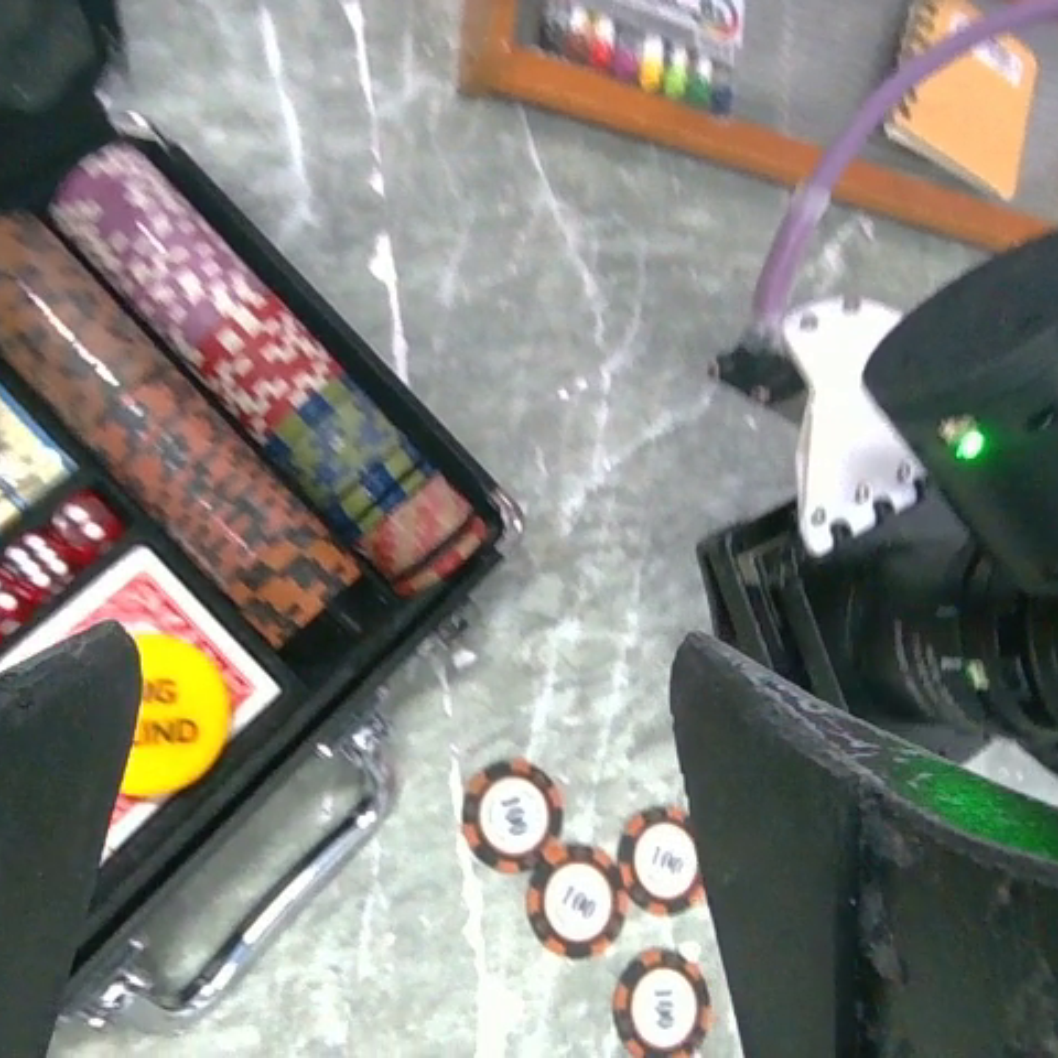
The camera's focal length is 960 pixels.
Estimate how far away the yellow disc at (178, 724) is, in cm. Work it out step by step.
Real span ≈ 4.5 cm
Edge pixels: (172, 791), (186, 642)
Apparent span = √((186 − 172)² + (791 − 642)²) = 150 px
Depth = focal length × real span ÷ apparent span = 960 × 4.5 ÷ 150 = 28.8 cm
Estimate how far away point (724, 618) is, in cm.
30.5
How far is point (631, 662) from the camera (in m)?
0.38
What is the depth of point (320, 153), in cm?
39.4
